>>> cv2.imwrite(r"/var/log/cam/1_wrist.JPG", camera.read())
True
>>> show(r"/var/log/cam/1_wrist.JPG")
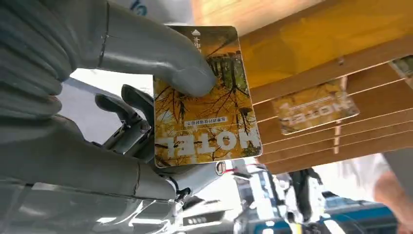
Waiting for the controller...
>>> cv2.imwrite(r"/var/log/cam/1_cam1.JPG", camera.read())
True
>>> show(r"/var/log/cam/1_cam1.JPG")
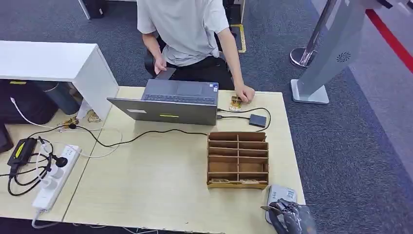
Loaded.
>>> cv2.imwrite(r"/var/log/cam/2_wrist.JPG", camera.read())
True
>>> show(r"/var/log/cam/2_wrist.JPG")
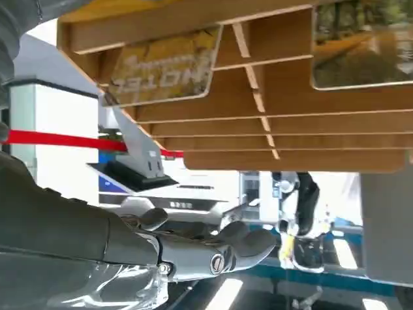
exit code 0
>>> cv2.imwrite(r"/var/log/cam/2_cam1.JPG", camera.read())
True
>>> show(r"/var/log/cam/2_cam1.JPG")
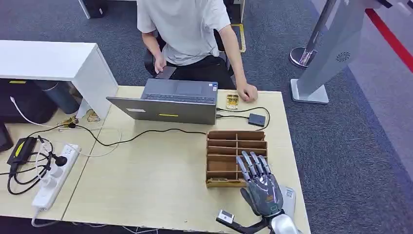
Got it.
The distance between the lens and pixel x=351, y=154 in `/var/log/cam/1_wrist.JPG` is 0.242 meters.
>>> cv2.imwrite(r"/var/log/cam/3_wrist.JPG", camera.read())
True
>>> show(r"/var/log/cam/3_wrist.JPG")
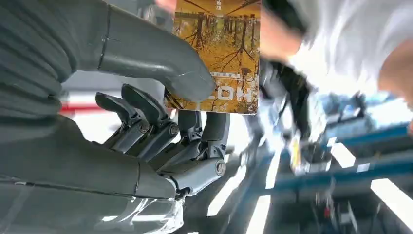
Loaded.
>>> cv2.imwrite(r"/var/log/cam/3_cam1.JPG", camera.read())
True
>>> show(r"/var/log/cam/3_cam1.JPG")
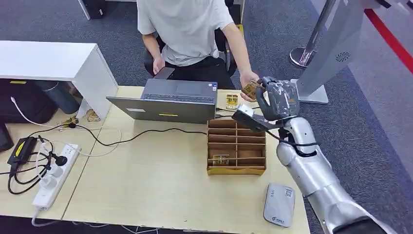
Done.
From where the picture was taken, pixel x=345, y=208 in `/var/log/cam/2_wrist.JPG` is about 0.932 meters away.
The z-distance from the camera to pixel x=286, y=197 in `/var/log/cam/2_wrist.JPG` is 1.891 meters.
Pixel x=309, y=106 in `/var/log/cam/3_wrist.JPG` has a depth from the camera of 1.719 meters.
